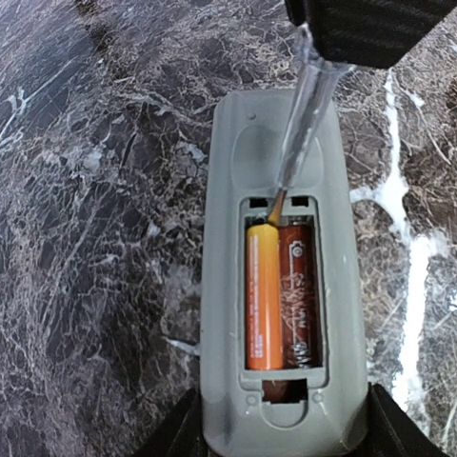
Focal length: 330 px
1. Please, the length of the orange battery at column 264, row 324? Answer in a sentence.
At full length, the orange battery at column 264, row 324 measures close to 4.1 cm.
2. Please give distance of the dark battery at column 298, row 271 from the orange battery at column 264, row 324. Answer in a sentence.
The real-world distance between the dark battery at column 298, row 271 and the orange battery at column 264, row 324 is approximately 1.9 cm.
